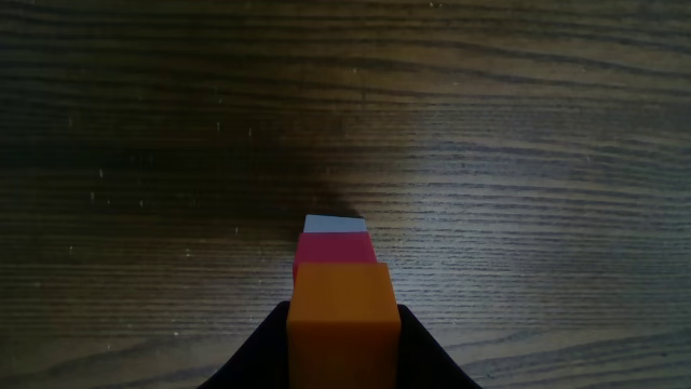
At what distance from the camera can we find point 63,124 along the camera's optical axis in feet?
0.463

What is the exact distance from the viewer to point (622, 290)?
170mm

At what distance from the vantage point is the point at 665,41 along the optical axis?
0.143 m

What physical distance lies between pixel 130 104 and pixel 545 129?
174mm

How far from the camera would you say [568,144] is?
15.2 cm

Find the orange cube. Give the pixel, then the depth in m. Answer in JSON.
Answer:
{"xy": [342, 303], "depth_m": 0.082}

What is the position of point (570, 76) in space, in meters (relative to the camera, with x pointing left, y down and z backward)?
(-0.097, -0.050, -0.145)

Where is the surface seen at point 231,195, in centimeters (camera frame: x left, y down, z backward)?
(4.6, 0.0, -15.1)

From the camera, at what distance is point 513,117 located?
14.8 centimetres

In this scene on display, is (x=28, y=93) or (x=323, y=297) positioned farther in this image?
(x=28, y=93)

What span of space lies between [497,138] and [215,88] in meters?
0.119

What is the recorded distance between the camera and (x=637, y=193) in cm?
15.8

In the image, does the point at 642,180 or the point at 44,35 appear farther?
the point at 642,180

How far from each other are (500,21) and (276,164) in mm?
107

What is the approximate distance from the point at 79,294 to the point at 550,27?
0.234 metres

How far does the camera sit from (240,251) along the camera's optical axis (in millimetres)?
157

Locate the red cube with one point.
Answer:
(336, 249)

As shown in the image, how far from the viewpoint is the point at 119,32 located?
0.134m

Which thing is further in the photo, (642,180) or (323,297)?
(642,180)
